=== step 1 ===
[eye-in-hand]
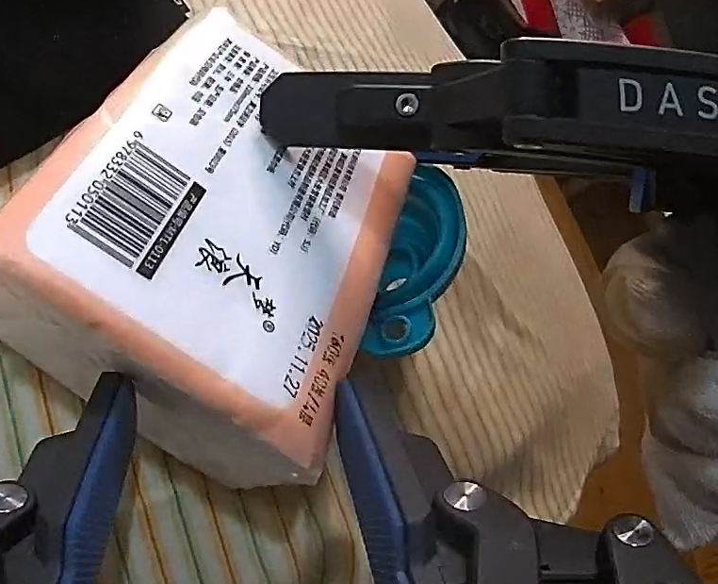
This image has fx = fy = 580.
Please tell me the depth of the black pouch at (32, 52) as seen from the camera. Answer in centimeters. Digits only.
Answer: 13.7
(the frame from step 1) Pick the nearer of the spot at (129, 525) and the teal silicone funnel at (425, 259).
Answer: spot at (129, 525)
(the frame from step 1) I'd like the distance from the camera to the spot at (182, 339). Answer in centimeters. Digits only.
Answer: 10.9
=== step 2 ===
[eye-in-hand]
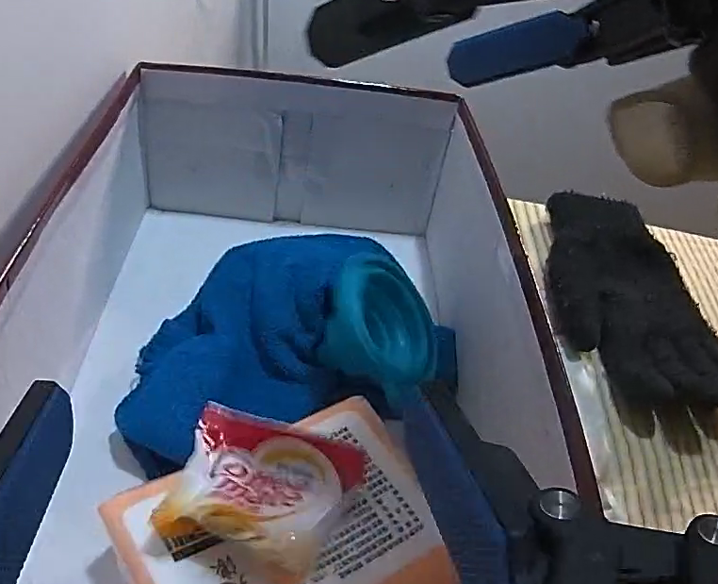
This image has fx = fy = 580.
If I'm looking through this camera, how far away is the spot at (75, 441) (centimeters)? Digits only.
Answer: 22.4
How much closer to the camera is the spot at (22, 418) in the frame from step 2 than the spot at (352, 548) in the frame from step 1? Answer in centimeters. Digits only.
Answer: 7.3
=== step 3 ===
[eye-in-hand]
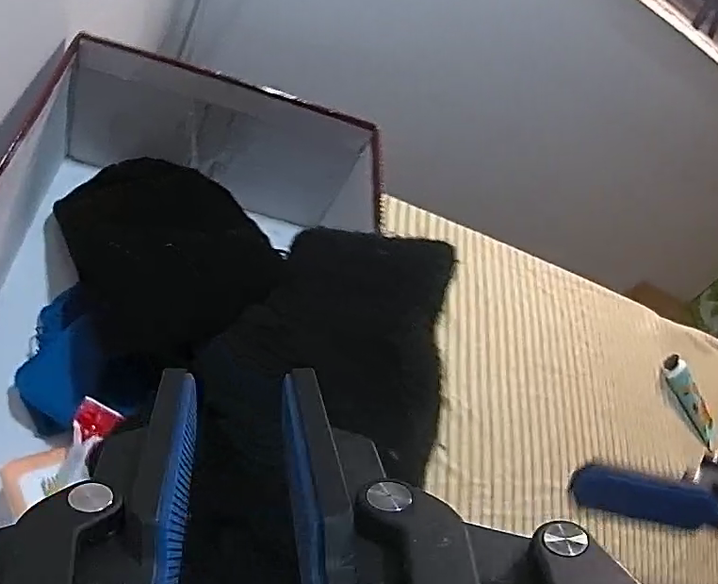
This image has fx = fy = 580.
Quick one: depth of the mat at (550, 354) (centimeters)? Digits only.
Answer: 44.5
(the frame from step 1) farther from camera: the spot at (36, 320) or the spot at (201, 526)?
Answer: spot at (201, 526)
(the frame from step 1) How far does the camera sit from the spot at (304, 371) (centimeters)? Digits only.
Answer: 12.4
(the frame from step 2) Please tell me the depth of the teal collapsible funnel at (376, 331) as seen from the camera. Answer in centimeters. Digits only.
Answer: 26.0
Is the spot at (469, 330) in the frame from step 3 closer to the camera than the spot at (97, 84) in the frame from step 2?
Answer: No
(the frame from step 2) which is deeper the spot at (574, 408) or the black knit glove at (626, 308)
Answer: black knit glove at (626, 308)
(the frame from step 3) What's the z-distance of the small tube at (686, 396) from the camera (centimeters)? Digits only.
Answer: 48.8
